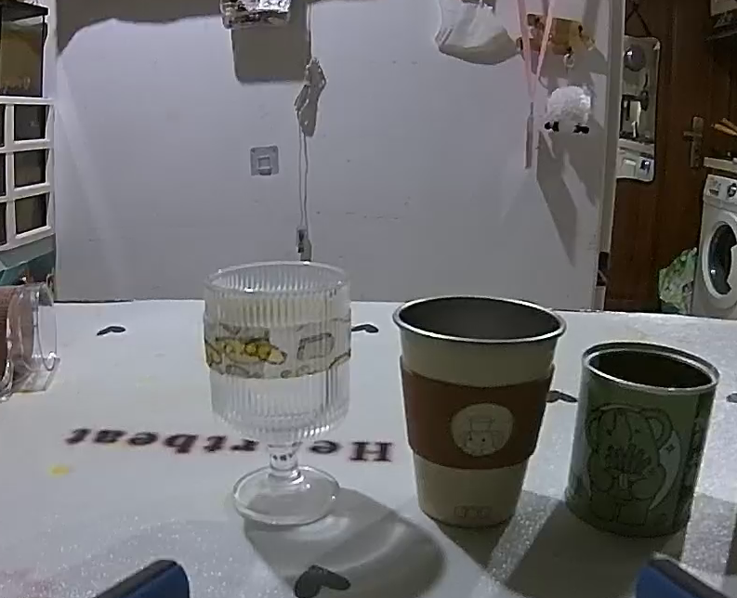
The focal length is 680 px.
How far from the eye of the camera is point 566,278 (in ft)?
4.439

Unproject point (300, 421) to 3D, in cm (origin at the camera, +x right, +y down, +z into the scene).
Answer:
(-3.2, 5.7, 32.3)

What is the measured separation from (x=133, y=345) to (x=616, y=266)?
3.093 m

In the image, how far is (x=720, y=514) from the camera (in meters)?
0.336

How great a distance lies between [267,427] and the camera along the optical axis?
0.324 metres

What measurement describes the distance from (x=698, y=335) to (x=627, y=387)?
419 mm

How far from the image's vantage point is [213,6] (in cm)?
127.4

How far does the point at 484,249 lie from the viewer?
1353mm

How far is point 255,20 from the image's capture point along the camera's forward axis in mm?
1268

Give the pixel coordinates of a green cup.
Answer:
(646, 446)

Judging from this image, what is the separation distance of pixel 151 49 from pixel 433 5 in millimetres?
564

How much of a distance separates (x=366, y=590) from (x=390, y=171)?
111.4 cm

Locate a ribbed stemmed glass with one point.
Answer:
(275, 388)

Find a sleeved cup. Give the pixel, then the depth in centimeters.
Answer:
(478, 417), 31.4 centimeters

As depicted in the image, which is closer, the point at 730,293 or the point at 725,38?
the point at 730,293

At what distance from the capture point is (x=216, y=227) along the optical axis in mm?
1387

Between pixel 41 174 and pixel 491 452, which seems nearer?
pixel 491 452

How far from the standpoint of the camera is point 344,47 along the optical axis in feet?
4.204

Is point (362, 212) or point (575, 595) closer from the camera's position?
point (575, 595)

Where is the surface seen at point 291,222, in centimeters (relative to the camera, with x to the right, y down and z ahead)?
(-15.4, -15.5, 137.5)
